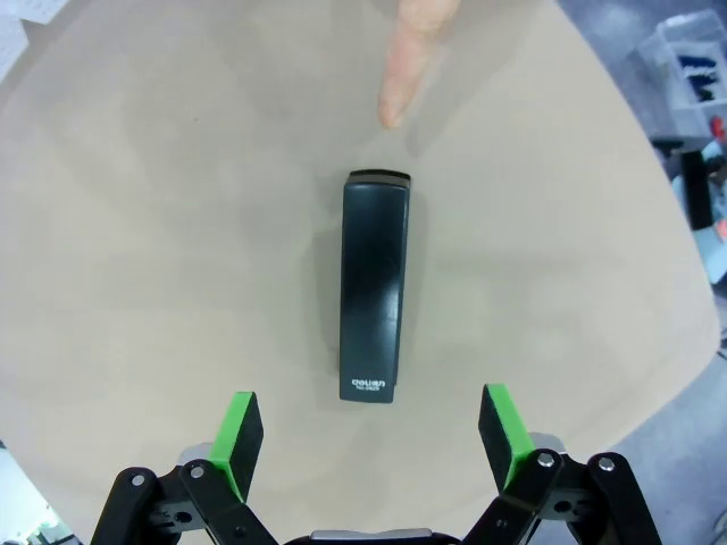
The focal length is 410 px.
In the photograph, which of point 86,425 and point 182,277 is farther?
point 86,425

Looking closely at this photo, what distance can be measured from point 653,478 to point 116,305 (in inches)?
71.78

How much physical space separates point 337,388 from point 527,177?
16.6 cm

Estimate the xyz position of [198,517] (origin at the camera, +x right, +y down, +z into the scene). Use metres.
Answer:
(-0.043, 0.061, 0.088)

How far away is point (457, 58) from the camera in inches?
8.03

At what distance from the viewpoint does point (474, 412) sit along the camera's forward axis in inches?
9.53

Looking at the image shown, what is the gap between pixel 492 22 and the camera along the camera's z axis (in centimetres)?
19.8

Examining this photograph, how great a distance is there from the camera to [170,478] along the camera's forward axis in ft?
0.307

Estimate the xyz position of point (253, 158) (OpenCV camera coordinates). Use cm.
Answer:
(-6.2, -6.9, 22.1)

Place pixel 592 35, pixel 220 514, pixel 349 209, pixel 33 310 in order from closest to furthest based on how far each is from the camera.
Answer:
pixel 220 514 < pixel 349 209 < pixel 33 310 < pixel 592 35

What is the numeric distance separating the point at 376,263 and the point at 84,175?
21.0 centimetres

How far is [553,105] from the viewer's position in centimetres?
20.5

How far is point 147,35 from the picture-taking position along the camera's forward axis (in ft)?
0.685

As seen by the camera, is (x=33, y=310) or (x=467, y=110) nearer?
(x=467, y=110)

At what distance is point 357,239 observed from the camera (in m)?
0.175

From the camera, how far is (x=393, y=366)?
195 mm

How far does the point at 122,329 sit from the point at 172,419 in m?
0.071

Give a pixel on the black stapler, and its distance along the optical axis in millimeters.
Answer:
(373, 300), 183 millimeters
